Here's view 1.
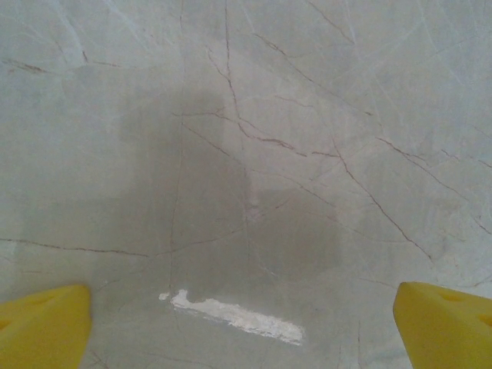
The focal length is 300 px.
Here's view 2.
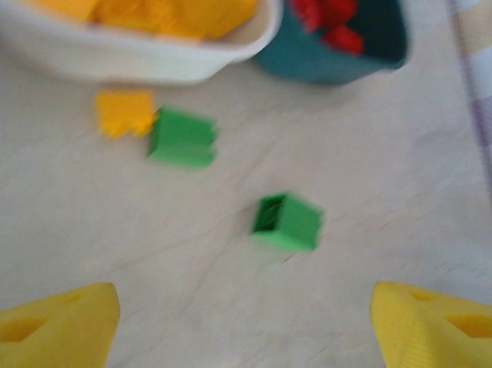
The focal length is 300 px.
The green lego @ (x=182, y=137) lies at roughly 0.195 m from the camera.
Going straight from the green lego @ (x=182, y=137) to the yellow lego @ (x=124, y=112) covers 0.037 m.
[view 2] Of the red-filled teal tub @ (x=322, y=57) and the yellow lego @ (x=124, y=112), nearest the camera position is the yellow lego.
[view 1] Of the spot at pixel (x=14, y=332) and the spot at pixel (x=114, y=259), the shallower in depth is the spot at pixel (x=14, y=332).
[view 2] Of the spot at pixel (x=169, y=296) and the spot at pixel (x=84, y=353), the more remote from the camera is the spot at pixel (x=169, y=296).
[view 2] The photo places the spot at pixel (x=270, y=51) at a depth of 0.228 m.
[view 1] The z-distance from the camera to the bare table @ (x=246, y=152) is 0.095 m.
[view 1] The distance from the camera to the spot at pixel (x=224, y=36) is 0.088 m.
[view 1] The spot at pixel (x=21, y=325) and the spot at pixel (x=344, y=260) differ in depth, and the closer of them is the spot at pixel (x=21, y=325).
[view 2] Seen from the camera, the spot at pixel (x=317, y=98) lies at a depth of 0.296 m.
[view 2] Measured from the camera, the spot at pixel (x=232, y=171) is 0.230 m away.
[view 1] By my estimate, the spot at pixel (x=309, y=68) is 0.095 m from the camera.
